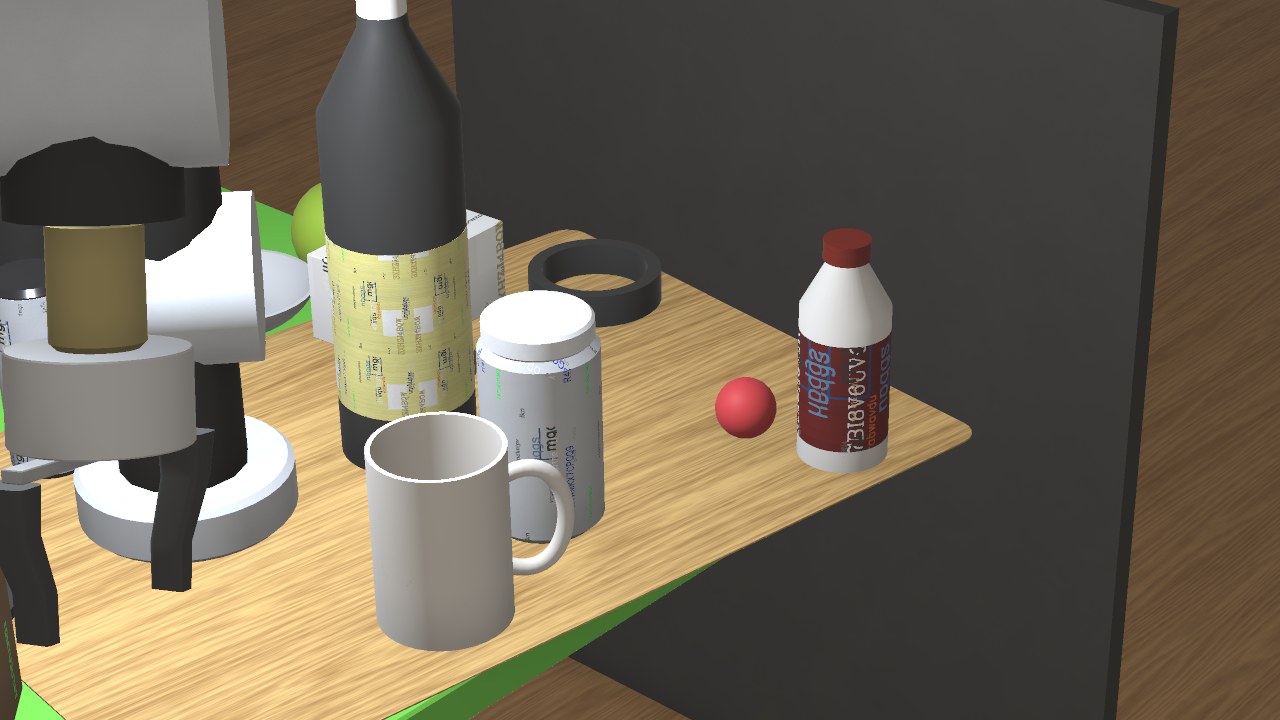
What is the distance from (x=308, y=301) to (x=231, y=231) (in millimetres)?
371

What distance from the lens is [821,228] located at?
2062 mm

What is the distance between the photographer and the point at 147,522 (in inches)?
59.54

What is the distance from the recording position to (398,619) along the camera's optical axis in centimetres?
144.3

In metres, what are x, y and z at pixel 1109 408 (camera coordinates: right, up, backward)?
(0.355, -0.037, -1.928)

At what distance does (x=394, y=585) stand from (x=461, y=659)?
0.056m

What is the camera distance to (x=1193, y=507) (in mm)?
2732

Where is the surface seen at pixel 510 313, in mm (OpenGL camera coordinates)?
(-77, 27, -1507)

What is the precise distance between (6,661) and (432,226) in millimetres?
367

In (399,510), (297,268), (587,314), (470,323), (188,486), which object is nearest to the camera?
(188,486)

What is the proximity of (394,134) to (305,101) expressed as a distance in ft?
7.617

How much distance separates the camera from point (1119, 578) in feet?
6.531

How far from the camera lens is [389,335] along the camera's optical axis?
1.570 metres

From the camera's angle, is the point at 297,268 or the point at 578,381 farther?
the point at 297,268

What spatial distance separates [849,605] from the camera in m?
2.202

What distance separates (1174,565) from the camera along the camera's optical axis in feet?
8.633

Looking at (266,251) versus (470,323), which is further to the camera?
(266,251)
